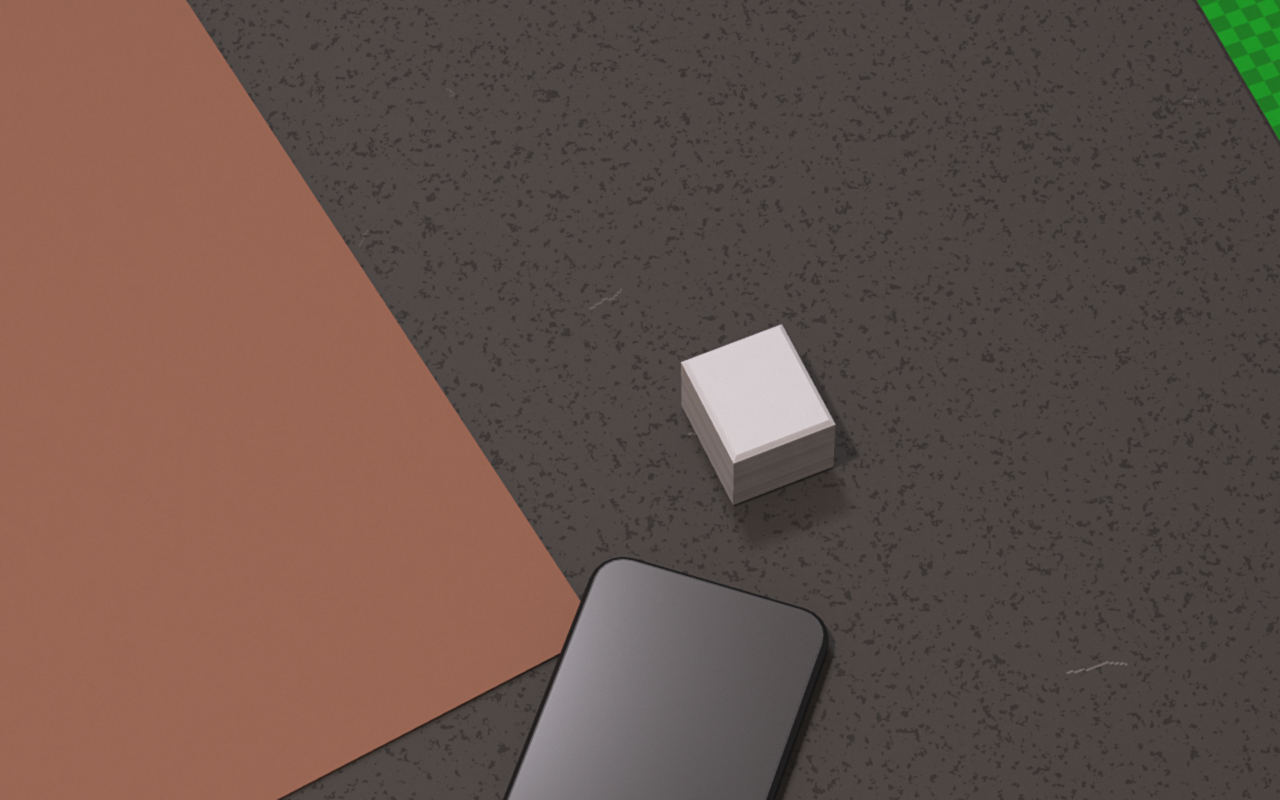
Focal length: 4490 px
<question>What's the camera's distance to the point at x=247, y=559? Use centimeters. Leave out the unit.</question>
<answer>127</answer>
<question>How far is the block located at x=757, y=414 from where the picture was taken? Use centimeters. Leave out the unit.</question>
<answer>126</answer>
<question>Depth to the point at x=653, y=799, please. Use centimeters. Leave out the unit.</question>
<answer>122</answer>
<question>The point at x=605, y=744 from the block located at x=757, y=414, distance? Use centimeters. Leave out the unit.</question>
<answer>11</answer>
